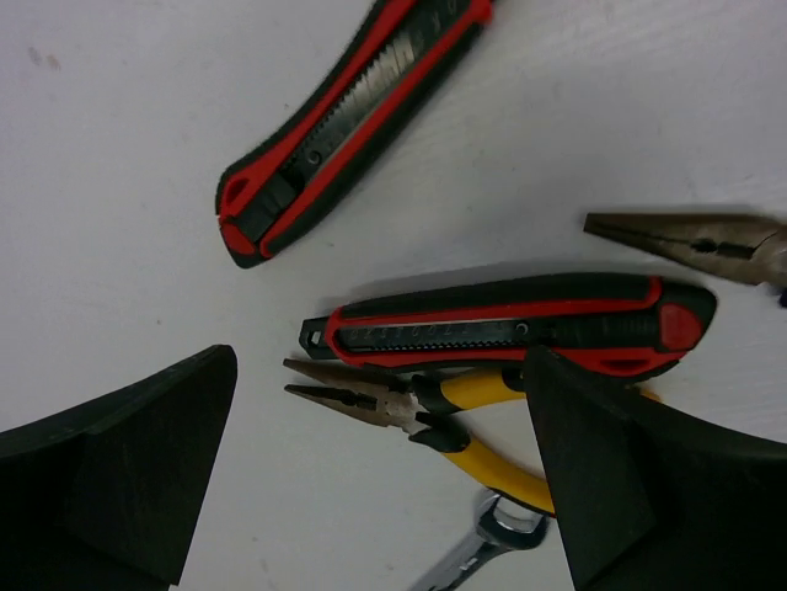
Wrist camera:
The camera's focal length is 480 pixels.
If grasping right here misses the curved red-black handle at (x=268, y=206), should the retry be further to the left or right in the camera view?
left
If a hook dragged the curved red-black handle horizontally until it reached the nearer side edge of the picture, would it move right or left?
left
